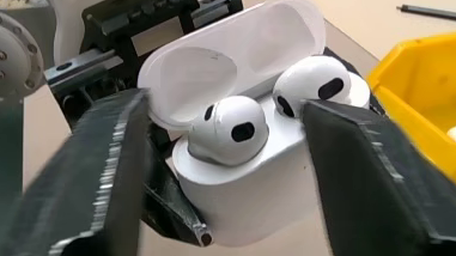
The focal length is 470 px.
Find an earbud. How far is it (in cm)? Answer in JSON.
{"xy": [226, 135], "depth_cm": 10.7}
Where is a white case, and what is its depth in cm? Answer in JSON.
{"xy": [237, 55], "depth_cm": 12.1}
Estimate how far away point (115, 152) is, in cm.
6.8
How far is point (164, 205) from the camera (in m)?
0.125
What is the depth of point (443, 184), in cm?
6.4
